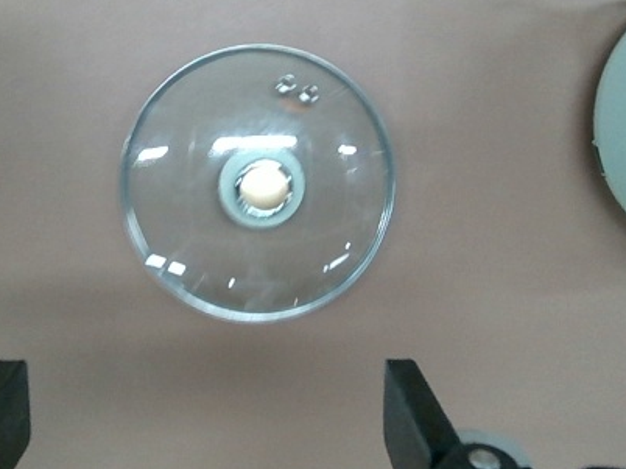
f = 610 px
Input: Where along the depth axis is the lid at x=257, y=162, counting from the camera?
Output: 488 mm
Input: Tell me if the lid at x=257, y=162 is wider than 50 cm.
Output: no
